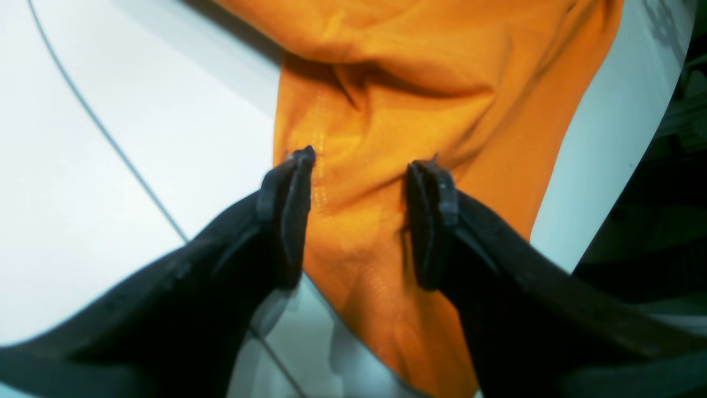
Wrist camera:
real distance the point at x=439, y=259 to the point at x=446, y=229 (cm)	1
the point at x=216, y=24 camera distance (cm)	11
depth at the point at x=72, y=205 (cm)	9
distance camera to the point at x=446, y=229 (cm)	7
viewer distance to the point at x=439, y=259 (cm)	8
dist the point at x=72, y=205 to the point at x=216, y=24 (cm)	8
